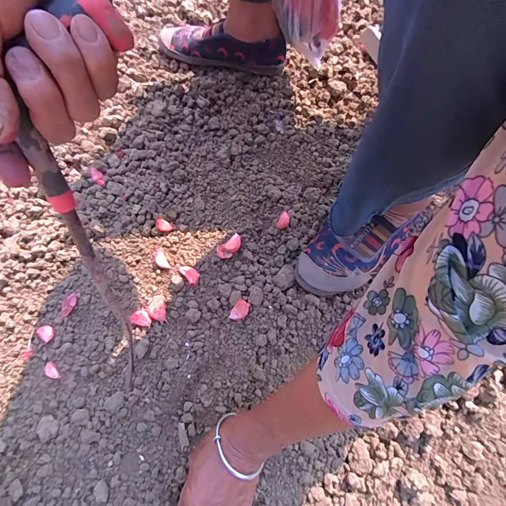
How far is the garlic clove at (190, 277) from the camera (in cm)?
46.5
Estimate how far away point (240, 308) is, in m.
0.434
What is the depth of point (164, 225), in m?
0.484
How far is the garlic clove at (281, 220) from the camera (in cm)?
49.0
